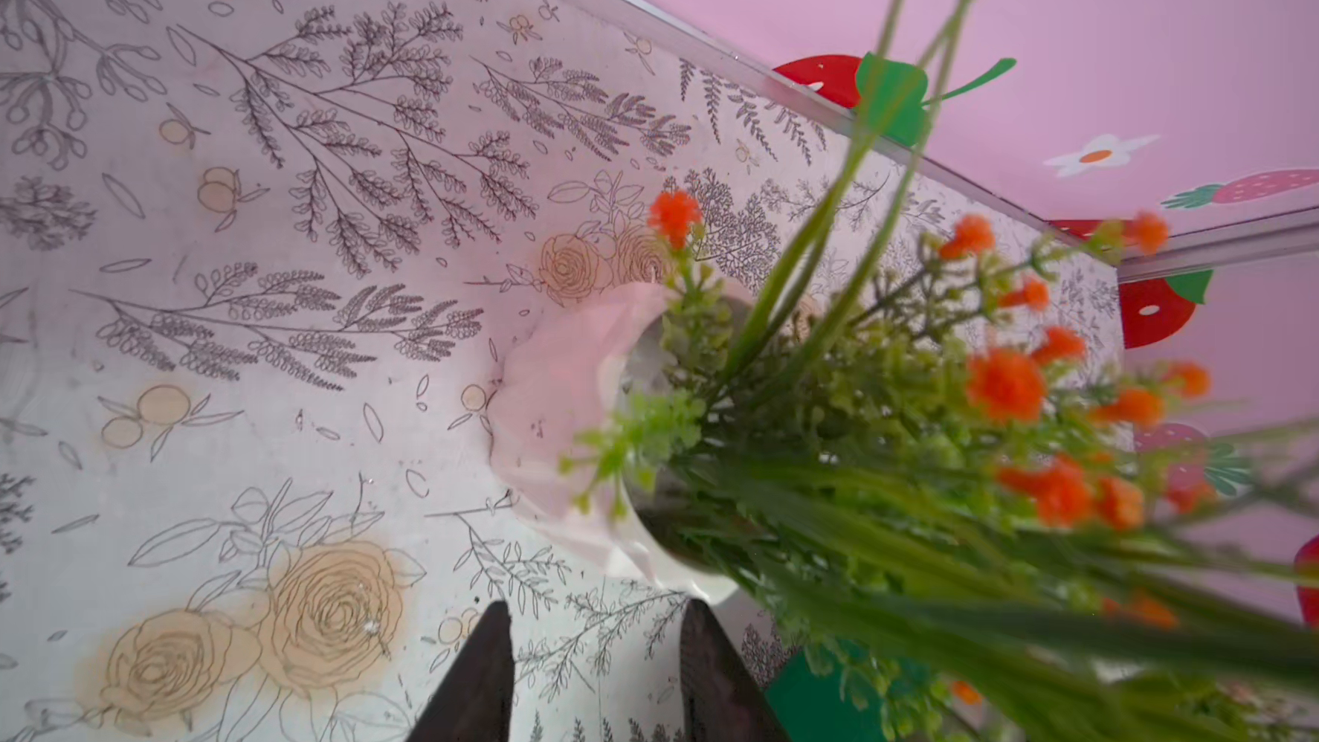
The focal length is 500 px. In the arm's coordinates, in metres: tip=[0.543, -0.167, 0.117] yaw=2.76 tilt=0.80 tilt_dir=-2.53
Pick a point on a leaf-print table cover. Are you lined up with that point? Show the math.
Leaf-print table cover: at (281, 152)
Going straight down, the gripper lands at: (471, 528)
Gap right in the picture: about -0.068 m
Gap up in the picture: about 0.116 m
Picture right, in the arm's axes = (cos(yaw), sin(yaw)) = (cos(2.76), sin(2.76)) = (-0.928, 0.372)
Picture up, in the arm's axes = (-sin(yaw), cos(yaw)) = (-0.372, -0.928)
Move = gap right * picture right + gap up * picture up = -0.068 * (-0.928, 0.372) + 0.116 * (-0.372, -0.928) = (0.020, -0.133) m
Target = tip + move = (0.543, -0.167) + (0.020, -0.133) = (0.563, -0.300) m
Length of the move = sqrt(0.020^2 + (-0.133)^2) = 0.134 m
Lined up (within 0.02 m)? 0.134 >= 0.02, so no
